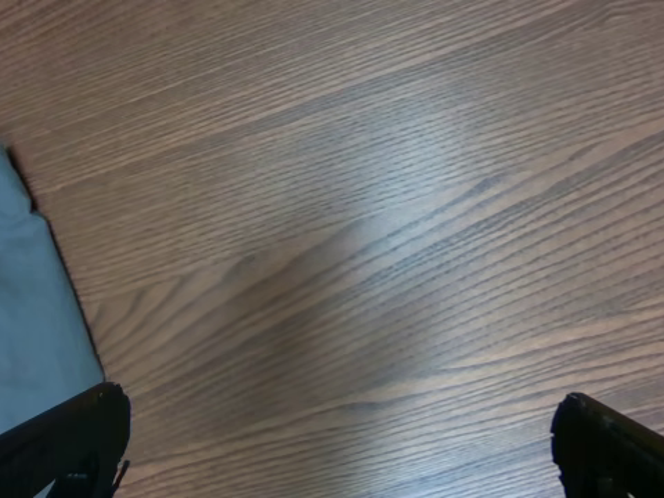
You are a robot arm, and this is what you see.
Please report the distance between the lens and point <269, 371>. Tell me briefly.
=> Roughly 32.9 centimetres from the viewpoint.
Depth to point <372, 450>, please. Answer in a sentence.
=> The depth is 32.6 centimetres.
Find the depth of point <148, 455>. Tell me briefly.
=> Somewhere near 33.4 centimetres.
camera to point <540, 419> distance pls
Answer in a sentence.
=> It's roughly 31.9 centimetres from the lens.
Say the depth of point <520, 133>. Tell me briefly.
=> Depth: 31.7 centimetres.
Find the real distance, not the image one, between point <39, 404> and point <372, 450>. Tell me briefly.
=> Roughly 23.2 centimetres.
